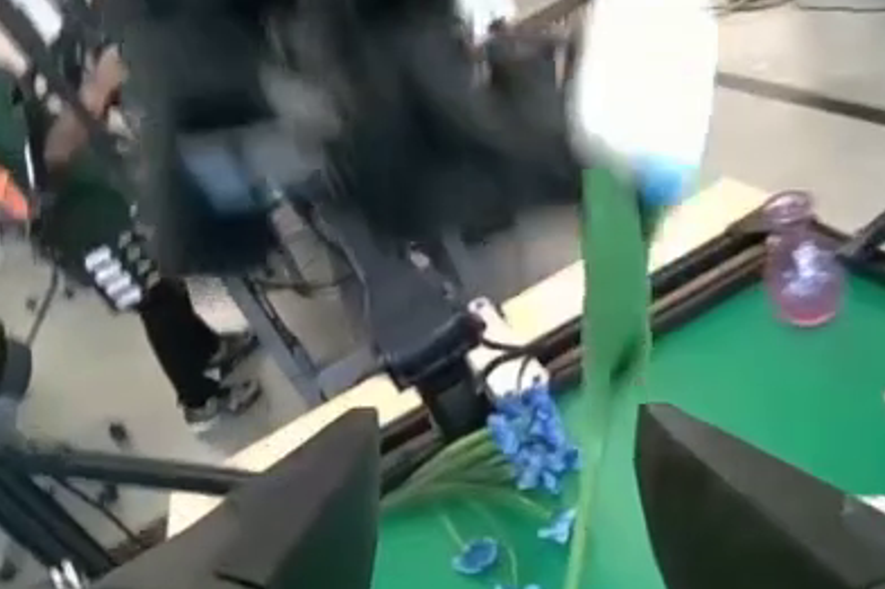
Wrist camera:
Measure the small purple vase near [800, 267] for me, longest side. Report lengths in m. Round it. That's around 0.11 m.
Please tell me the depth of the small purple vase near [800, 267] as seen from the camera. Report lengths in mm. Depth: 577 mm.
